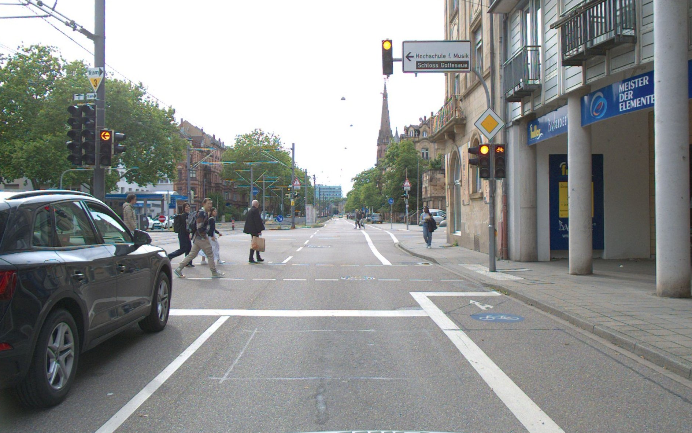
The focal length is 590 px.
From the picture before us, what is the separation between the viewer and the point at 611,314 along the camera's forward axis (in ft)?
26.3

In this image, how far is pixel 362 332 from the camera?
734cm

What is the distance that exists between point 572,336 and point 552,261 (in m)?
9.89

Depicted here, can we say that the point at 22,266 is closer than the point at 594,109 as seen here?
Yes

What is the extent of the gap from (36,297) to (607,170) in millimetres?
16378

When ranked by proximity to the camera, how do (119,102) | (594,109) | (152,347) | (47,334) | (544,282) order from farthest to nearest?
(119,102)
(594,109)
(544,282)
(152,347)
(47,334)

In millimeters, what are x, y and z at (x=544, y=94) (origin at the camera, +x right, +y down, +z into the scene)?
(4965, -2916, 14707)

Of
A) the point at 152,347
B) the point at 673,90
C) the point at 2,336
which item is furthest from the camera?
the point at 673,90

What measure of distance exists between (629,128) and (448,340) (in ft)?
42.4

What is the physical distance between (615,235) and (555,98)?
5.37 meters

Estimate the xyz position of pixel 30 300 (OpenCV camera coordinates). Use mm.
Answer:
(-2147, 546, 4058)

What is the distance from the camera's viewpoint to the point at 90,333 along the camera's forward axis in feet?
16.7

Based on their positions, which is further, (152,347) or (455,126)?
(455,126)

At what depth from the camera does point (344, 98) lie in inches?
1647

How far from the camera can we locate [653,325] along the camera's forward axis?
7.20m

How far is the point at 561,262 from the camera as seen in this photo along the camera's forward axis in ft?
53.7

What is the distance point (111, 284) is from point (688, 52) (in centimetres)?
925

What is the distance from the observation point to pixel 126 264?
6131mm

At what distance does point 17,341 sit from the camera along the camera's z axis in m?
4.02

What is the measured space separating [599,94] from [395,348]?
8.41m

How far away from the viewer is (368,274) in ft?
46.3

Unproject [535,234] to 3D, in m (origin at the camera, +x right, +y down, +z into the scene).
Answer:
(5.43, 0.49, 16.95)

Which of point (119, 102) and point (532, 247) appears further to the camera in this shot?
point (119, 102)
